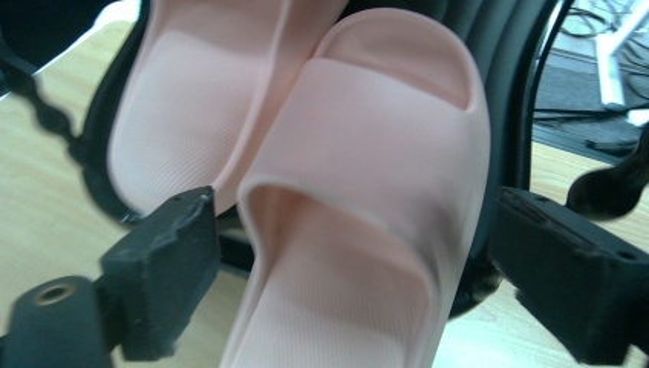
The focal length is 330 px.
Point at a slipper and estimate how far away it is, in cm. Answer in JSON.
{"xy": [368, 241], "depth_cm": 15.8}
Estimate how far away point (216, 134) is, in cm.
17.8
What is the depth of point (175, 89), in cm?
18.9
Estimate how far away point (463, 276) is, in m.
0.17
